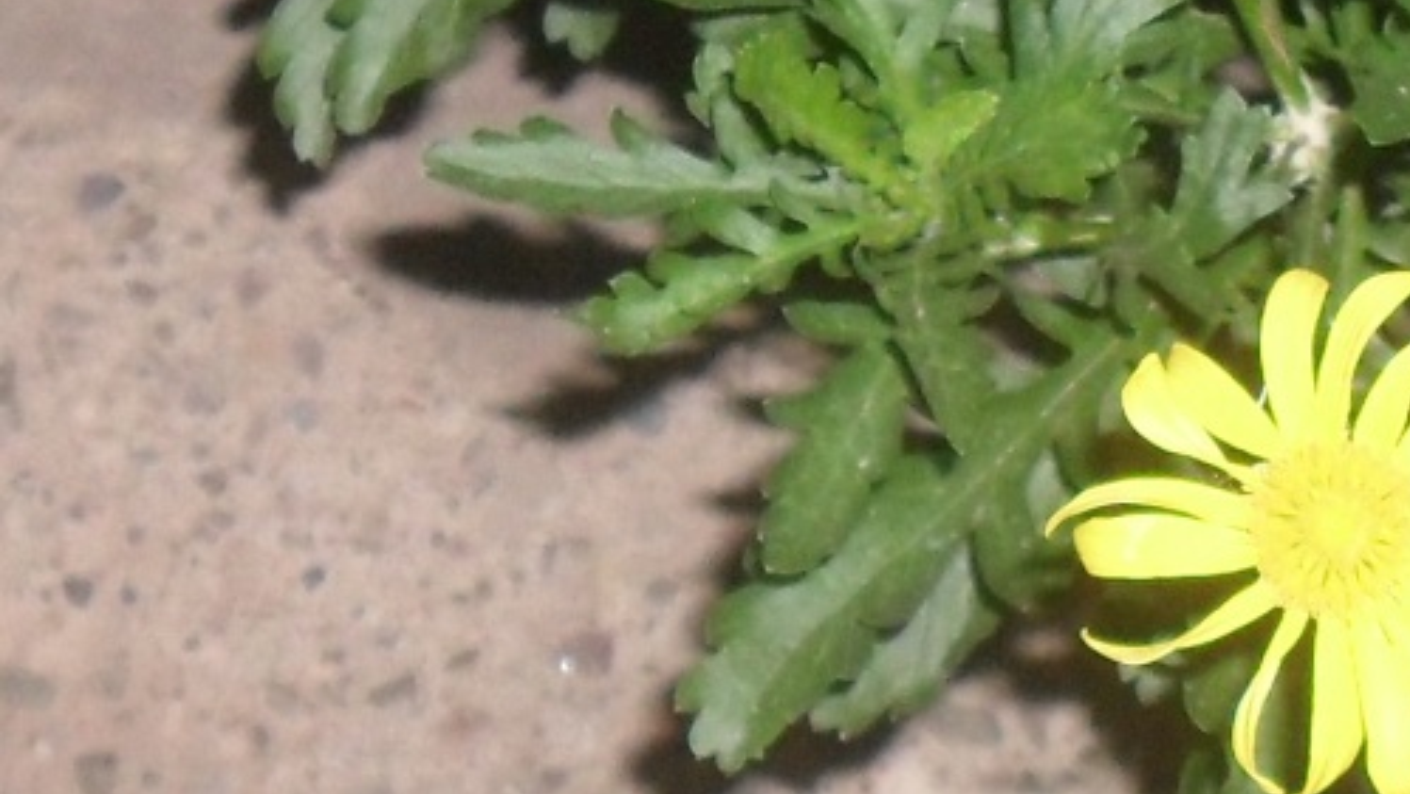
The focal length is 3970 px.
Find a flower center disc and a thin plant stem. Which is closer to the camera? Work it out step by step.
Flower center disc: pixel (1335, 526), depth: about 32.9 cm
Thin plant stem: pixel (1267, 32), depth: about 39.3 cm
Comparison: 32.9 < 39.3
Closer to the camera: flower center disc
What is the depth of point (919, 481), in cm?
37.4
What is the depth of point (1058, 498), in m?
0.39
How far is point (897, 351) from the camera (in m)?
0.37
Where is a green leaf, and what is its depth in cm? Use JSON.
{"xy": [883, 586], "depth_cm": 37.0}
